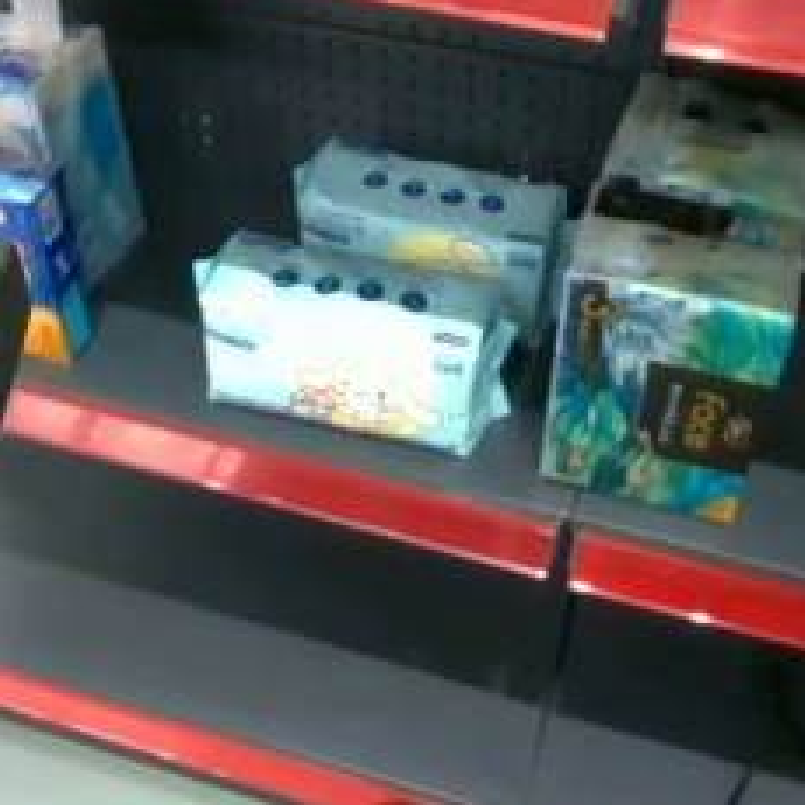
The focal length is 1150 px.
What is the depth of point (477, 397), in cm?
77.4
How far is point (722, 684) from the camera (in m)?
1.07
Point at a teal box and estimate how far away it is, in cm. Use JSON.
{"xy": [680, 302], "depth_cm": 65.2}
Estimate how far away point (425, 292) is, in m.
0.79
